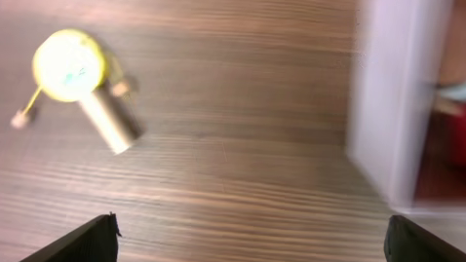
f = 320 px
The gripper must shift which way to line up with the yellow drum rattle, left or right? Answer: left
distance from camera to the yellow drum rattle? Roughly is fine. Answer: around 24 cm
